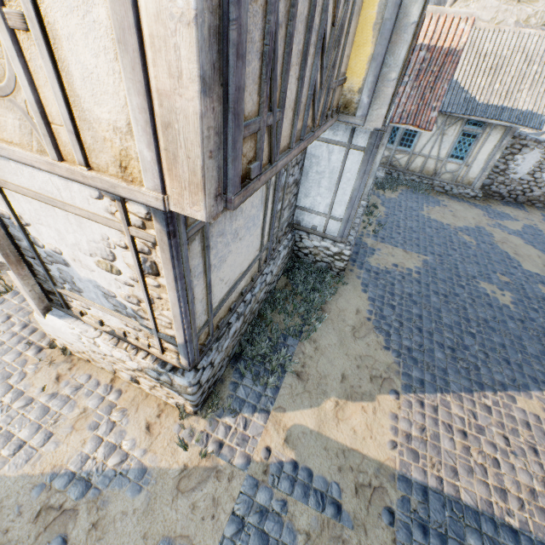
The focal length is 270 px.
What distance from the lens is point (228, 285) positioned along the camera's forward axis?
4.63m

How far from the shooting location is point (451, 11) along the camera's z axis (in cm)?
887

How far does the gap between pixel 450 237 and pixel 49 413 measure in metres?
12.8

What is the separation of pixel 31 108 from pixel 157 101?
3.86 ft

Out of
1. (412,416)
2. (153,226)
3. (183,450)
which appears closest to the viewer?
(153,226)

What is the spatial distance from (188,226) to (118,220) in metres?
0.71

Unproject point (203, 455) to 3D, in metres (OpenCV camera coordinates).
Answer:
(-1.10, 2.89, 4.32)

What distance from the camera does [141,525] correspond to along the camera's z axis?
3674 millimetres

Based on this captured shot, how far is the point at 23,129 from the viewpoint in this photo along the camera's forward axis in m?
2.29

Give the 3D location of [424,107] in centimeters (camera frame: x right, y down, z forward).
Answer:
(504, -547, 904)

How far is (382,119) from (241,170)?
4.34m

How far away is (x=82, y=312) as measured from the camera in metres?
4.64

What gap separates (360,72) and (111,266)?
5.19 meters

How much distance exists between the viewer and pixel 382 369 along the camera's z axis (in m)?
5.90

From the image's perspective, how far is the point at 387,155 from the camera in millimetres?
14273

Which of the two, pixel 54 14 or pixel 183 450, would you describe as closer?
pixel 54 14

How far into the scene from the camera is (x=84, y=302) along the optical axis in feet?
14.1

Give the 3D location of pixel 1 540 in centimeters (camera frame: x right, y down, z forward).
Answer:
(-342, 337, 343)

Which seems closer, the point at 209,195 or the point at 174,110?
the point at 174,110

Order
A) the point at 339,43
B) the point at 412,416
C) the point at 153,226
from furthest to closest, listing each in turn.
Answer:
the point at 412,416
the point at 339,43
the point at 153,226

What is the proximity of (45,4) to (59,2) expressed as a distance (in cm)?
12

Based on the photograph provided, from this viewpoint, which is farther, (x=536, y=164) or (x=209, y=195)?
(x=536, y=164)

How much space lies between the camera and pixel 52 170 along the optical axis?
2377 mm
